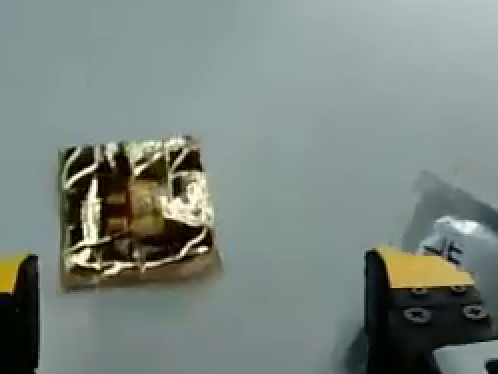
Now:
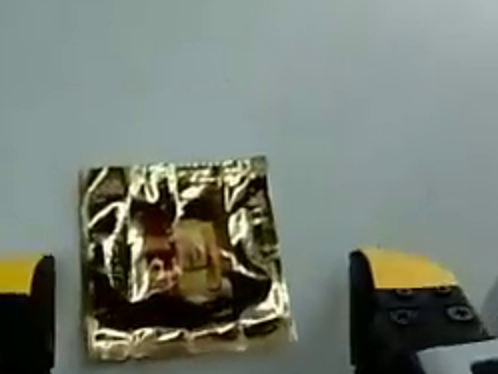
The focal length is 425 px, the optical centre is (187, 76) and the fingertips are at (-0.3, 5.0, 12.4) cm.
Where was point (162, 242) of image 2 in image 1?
[119, 197]
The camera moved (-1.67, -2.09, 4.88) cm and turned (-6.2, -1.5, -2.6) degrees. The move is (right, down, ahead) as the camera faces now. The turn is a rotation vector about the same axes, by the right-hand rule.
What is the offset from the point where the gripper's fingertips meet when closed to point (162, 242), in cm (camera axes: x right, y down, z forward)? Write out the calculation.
Match in image 1: (119, 197)
Lens distortion: small
Corrected for the turn = (119, 197) rotated by (6.2, 1.5, 2.6) degrees = (128, 145)
Disparity in y = 145 - 242 = -97 px
Pixels from centre = 145 - 76 = 69 px
Depth = (focal length * move down - pixels from centre * move ahead) / disparity = (425 * (-2.09) - 69 * 4.88) / (-97) = (-888.25 - 336.72) / (-97) = -1224.97 / (-97) = 12.6 cm
Right of the camera ≈ -0.8 cm
Down from the camera ≈ 5.2 cm
From the fingertips = (right, down, depth) - fingertips = (-0.8, 5.2, 12.6) - (-0.3, 5.0, 12.4) = (-0.5, 0.2, 0.2) cm
Is that point where the fingertips would close? yes
